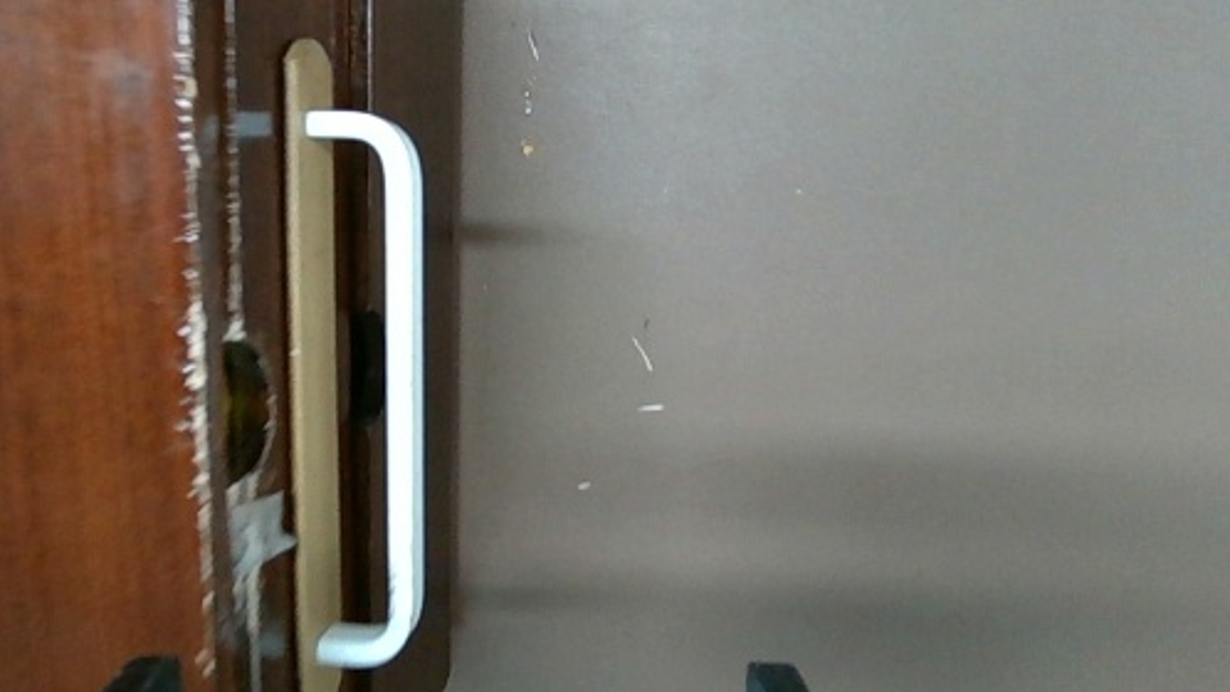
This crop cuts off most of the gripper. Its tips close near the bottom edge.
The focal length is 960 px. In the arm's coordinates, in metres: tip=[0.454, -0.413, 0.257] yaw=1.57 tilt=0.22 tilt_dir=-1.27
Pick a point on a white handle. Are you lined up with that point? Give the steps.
White handle: at (361, 646)
Spot straight below the gripper: (627, 370)
Error right in the picture ≈ -0.062 m
Error up in the picture ≈ -0.051 m
Picture right, in the arm's axes = (cos(yaw), sin(yaw)) = (cos(1.57), sin(1.57)) = (0.001, 1.000)
Picture up, in the arm's axes = (-sin(yaw), cos(yaw)) = (-1.000, 0.001)
Move = error right · picture right + error up · picture up = -0.062 · (0.001, 1.000) + (-0.051) · (-1.000, 0.001) = (0.051, -0.062) m
Target = tip + move = (0.454, -0.413) + (0.051, -0.062) = (0.505, -0.475) m
Length of the move = √(0.051² + (-0.062)²) = 0.080 m
Lined up (within 0.02 m)? 0.080 ≥ 0.02, so no
